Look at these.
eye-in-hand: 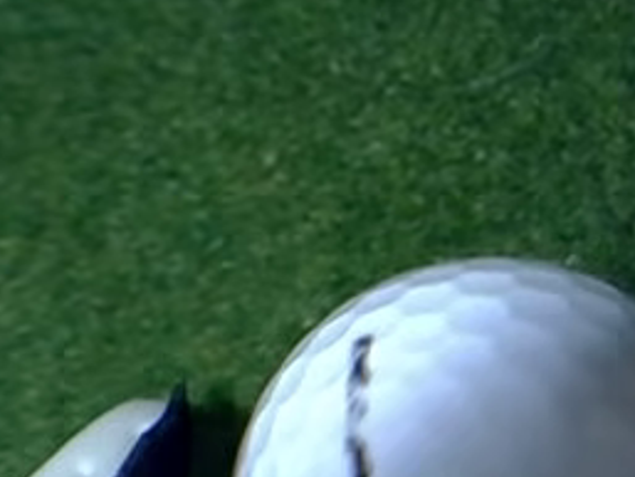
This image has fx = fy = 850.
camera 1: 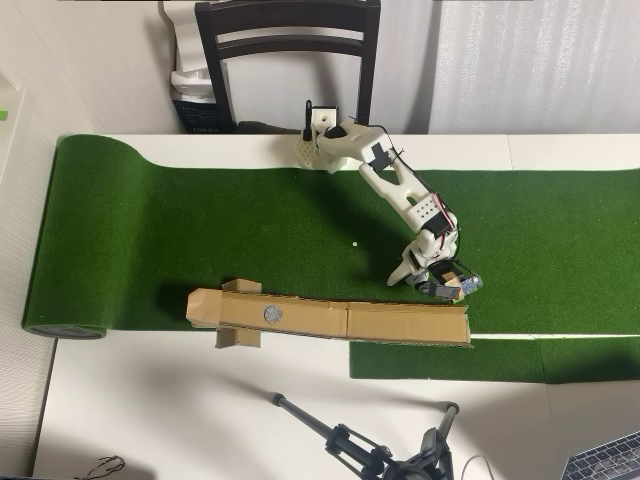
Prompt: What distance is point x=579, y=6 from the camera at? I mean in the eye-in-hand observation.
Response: About 108 mm.

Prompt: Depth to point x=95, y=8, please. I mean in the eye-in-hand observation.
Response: About 98 mm.

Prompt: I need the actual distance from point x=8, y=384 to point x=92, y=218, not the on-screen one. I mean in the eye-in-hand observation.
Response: About 27 mm.

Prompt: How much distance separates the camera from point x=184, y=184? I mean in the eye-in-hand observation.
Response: About 107 mm.

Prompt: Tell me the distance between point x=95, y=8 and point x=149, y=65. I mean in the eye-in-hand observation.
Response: About 9 mm.

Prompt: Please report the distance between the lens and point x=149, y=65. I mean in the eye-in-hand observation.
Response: About 101 mm.

